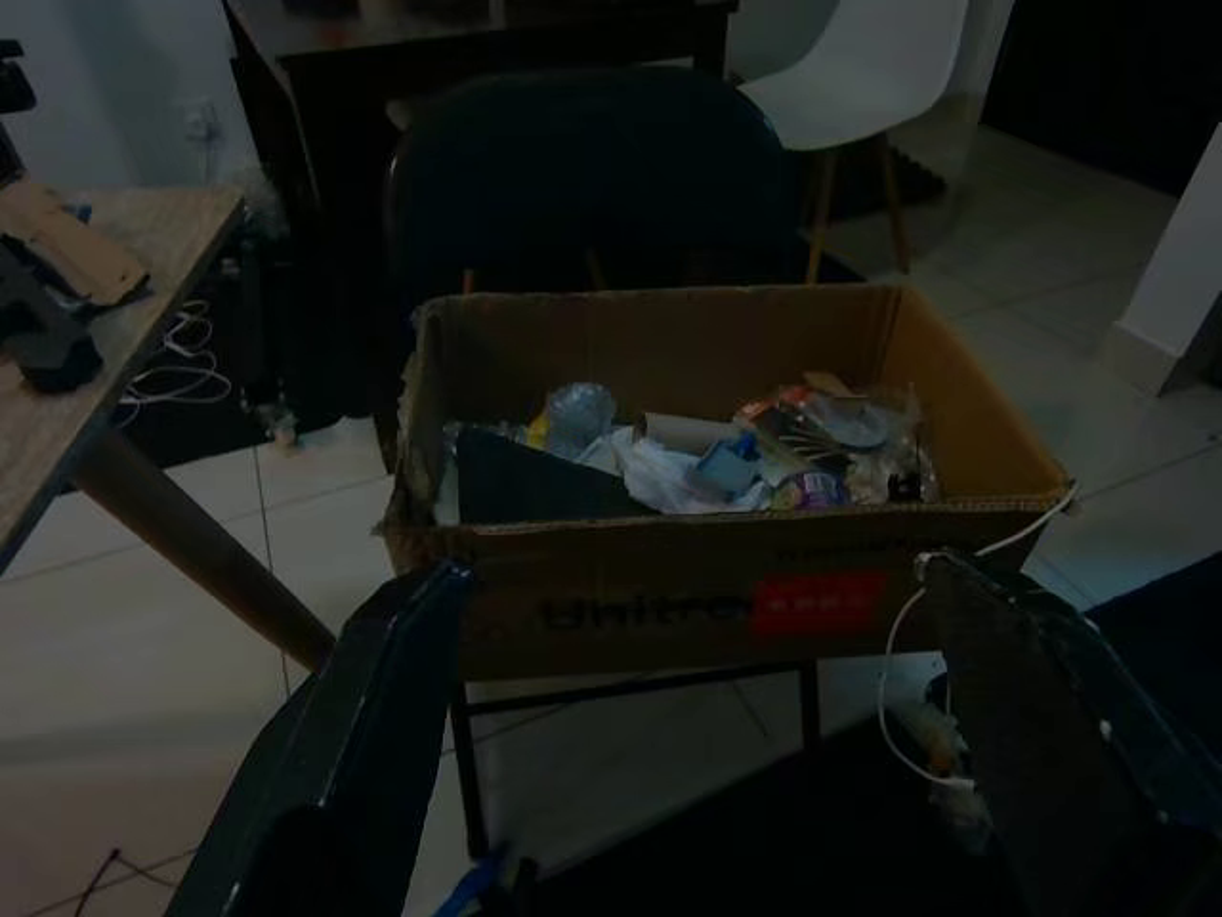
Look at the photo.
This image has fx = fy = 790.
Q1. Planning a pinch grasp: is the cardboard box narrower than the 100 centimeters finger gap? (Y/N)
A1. Y

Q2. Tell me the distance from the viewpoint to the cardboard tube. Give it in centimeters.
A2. approximately 71.8 centimeters

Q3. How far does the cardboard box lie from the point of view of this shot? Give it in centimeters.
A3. approximately 54.3 centimeters

